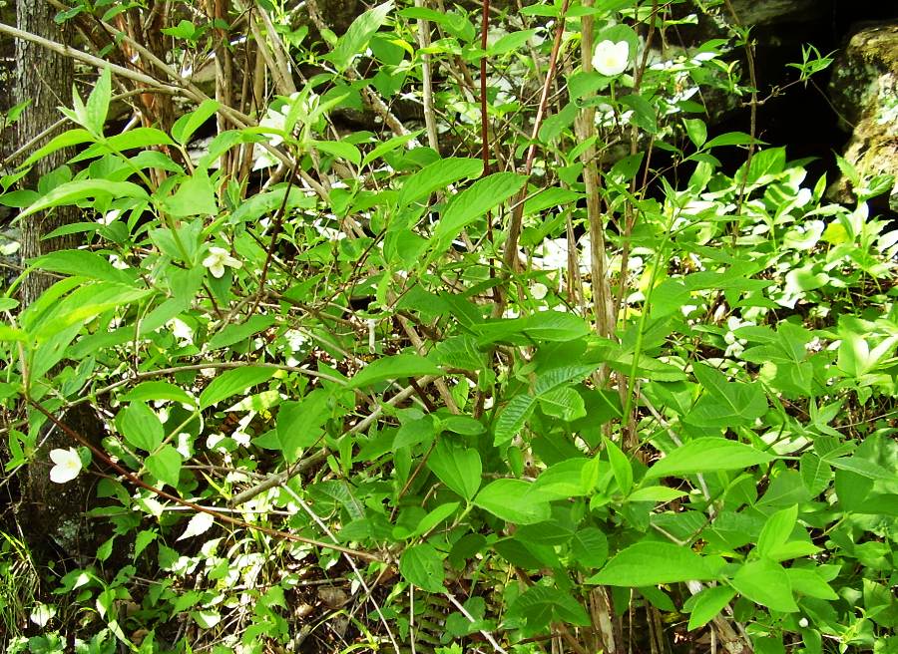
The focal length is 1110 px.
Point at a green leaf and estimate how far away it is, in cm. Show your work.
Location: (655, 566)
Edges: (587, 579), (714, 563)
Size in pixels = sqrt((714 - 587)^2 + (579 - 563)^2) = 128 px
True size ≈ 9.0 cm
Depth = focal length * true size / size in pixels = 1110 * 9.0 / 128 = 78.0 cm
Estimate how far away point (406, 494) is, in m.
1.008
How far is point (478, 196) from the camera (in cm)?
84.5
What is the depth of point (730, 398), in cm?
94.7
